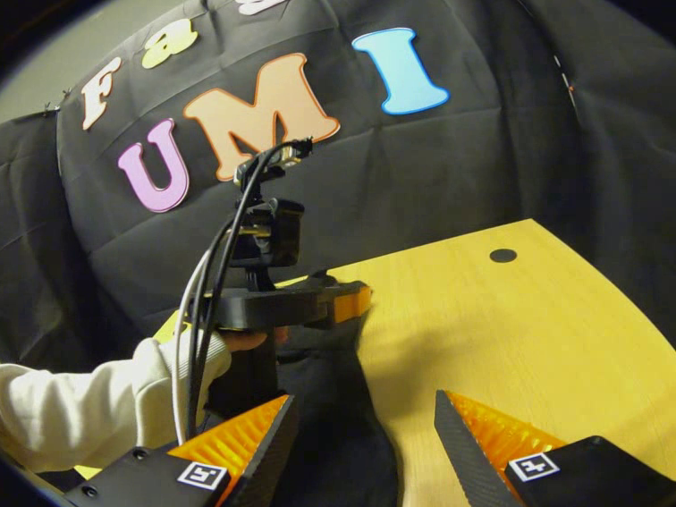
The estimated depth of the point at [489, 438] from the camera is 7.9 centimetres.
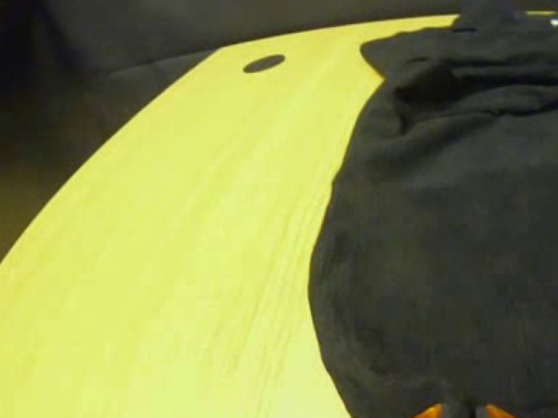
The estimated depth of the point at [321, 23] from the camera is 63.0 centimetres.
